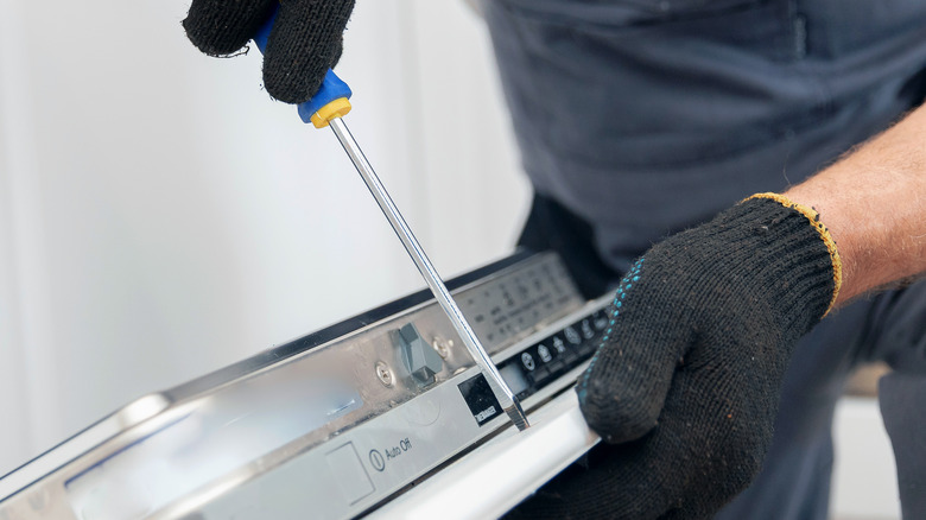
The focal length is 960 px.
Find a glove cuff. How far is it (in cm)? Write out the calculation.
Position in the image: (823, 236)
Edges: (779, 194), (842, 284)
Span in pixels = √((842 - 779)² + (284 - 194)²) = 110 px
Physical span ≈ 6.0 cm
Distance from the camera = focal length × physical span / span in pixels = 960 × 6.0 / 110 = 52.4 cm
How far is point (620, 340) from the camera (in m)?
0.47
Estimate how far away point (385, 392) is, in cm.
48.8
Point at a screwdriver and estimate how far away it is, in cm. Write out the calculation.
Position in the image: (333, 116)
Edges: (272, 17), (525, 426)
Span in pixels = √((525 - 272)² + (426 - 17)²) = 481 px
Physical span ≈ 25.3 cm
Distance from the camera = focal length × physical span / span in pixels = 960 × 25.3 / 481 = 50.5 cm
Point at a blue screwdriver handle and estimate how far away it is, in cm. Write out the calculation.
Position in the image: (323, 94)
Edges: (261, 26), (340, 114)
Span in pixels = √((340 - 261)² + (114 - 26)²) = 118 px
Physical span ≈ 6.0 cm
Distance from the camera = focal length × physical span / span in pixels = 960 × 6.0 / 118 = 48.8 cm
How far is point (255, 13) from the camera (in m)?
0.49
